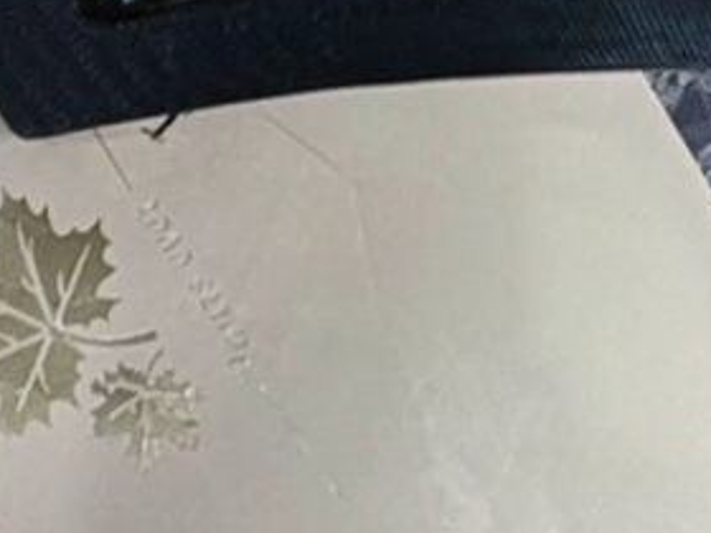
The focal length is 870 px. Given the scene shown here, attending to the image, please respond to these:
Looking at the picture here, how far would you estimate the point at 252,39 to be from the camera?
0.074 metres

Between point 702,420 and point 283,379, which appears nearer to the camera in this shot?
point 283,379

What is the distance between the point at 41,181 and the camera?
0.090m

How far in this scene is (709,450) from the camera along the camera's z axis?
0.115 meters

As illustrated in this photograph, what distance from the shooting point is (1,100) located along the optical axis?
0.270 feet

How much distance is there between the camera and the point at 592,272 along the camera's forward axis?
113 mm

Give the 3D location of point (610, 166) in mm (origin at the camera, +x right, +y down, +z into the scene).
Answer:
(35, -14, 117)

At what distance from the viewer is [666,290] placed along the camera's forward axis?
0.385 feet

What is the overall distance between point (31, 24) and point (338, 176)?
40mm

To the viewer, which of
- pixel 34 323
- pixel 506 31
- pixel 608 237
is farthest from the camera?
pixel 608 237

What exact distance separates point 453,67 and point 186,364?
1.69 inches

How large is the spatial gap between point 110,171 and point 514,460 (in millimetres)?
58

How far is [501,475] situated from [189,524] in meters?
0.038

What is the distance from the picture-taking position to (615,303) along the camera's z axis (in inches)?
4.47

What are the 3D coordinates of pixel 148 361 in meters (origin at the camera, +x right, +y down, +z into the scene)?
(-0.022, 0.010, 0.090)

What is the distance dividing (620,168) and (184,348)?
0.214ft

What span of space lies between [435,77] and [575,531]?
0.063 meters

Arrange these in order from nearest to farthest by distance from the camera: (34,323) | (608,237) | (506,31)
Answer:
(506,31) → (34,323) → (608,237)

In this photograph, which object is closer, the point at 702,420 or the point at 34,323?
the point at 34,323

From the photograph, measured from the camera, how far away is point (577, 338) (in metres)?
0.110

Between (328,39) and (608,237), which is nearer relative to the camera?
(328,39)

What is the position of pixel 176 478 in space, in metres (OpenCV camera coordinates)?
(-0.019, 0.022, 0.089)

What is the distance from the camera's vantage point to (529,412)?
10.5 centimetres
